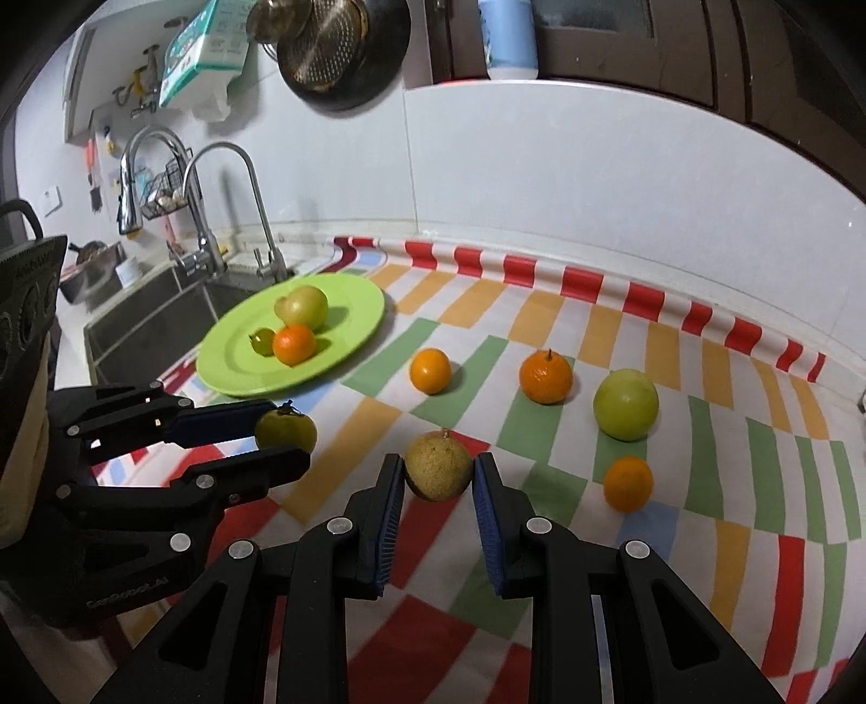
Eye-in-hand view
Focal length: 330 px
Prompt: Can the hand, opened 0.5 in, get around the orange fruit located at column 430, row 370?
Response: No.

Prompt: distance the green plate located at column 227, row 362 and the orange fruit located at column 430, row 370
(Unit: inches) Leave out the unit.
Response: 8.7

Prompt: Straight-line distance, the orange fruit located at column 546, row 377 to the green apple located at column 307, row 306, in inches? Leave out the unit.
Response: 9.0

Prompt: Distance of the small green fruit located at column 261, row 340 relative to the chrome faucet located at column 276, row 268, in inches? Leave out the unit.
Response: 9.4

